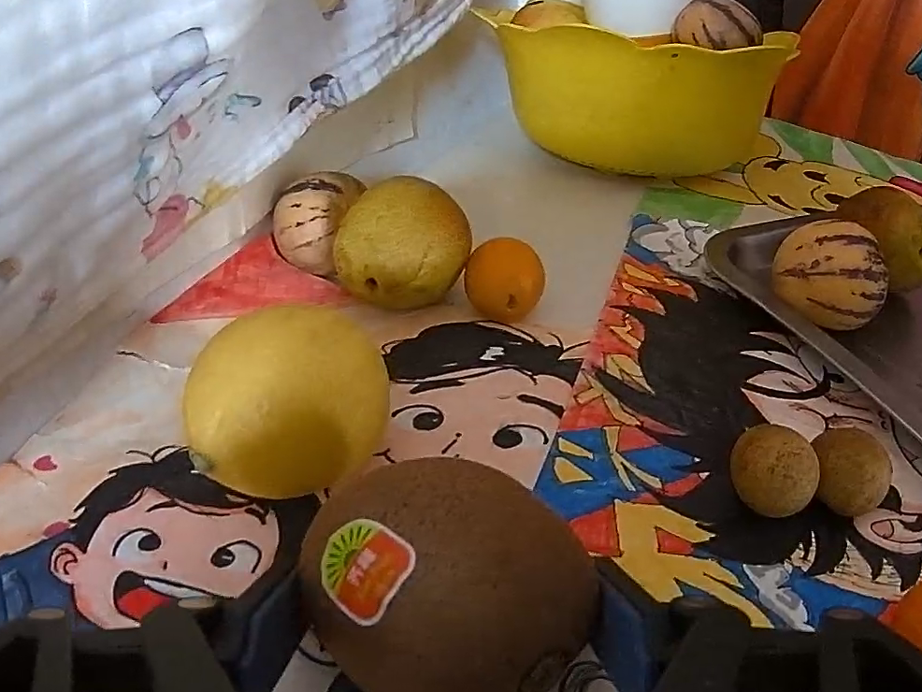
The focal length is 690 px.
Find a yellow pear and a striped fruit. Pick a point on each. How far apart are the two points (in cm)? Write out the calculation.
Yellow pear: pixel (402, 242), depth ≈ 25.9 cm
Striped fruit: pixel (309, 219), depth ≈ 28.6 cm
Difference in the image plane ≈ 4.5 cm
Depth difference = 28.6 - 25.9 = 2.7 cm
Total distance = √(difference in the image plane² + depth difference²) = √(4.5² + 2.7²) = 5.2 cm
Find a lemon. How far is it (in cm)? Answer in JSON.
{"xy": [285, 401], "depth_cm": 17.6}
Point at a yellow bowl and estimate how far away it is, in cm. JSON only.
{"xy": [634, 102], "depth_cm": 35.4}
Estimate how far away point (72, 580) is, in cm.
16.9
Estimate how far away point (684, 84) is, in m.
0.34
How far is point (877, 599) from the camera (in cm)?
16.2
